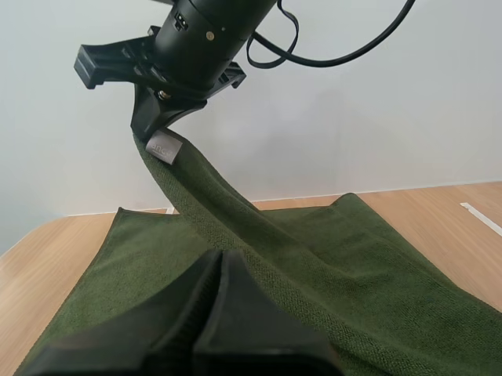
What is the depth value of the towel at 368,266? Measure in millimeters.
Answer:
Approximately 336 mm.
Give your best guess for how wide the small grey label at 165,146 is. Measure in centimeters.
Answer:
Approximately 2.7 cm.
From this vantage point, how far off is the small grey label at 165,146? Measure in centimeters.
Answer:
Approximately 28.3 cm.
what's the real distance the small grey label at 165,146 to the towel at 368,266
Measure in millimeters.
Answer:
Approximately 250 mm.
